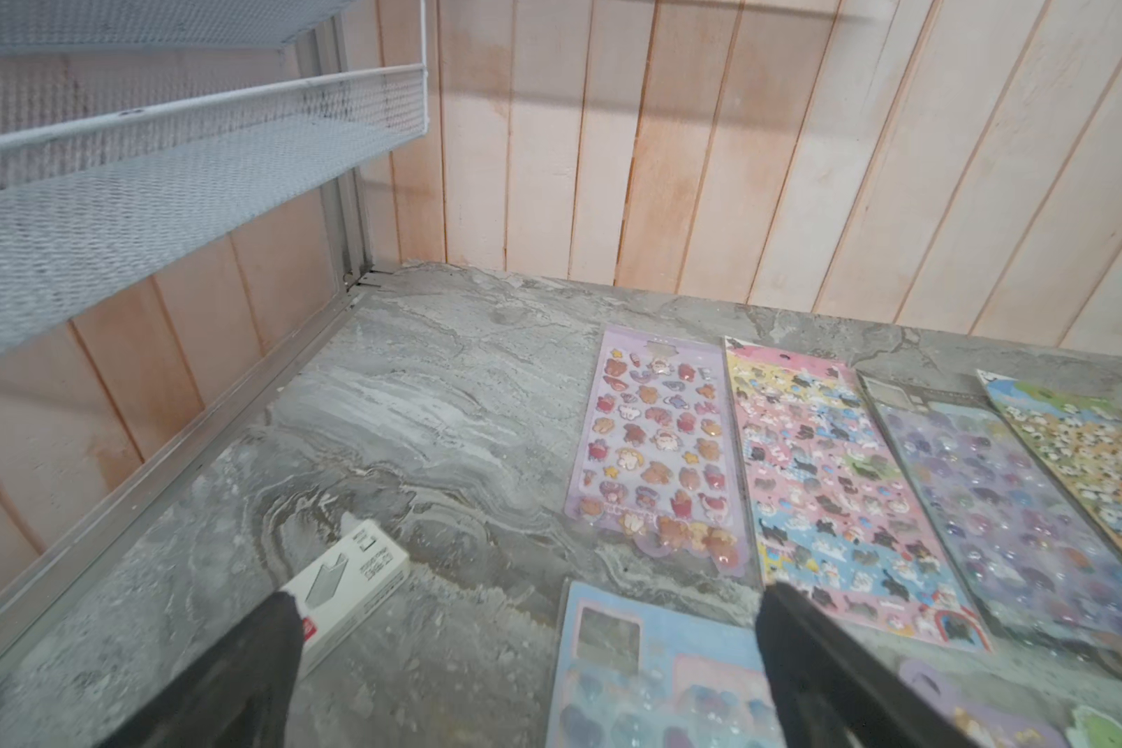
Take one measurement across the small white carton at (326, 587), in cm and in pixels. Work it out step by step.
Real span ≈ 3.3 cm
Opposite edges: (306, 567), (361, 622)
Apparent span = sqrt((361 - 306)^2 + (622 - 567)^2) = 78 px
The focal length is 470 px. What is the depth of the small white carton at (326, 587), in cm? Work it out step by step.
Distance from the camera = focal length * real span / apparent span = 470 * 3.3 / 78 = 19.9 cm
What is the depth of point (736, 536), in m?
0.244
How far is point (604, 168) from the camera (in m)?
0.440
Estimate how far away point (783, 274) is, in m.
0.458
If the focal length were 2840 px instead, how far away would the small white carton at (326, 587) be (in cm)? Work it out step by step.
Distance from the camera = focal length * real span / apparent span = 2840 * 3.3 / 78 = 120.2 cm
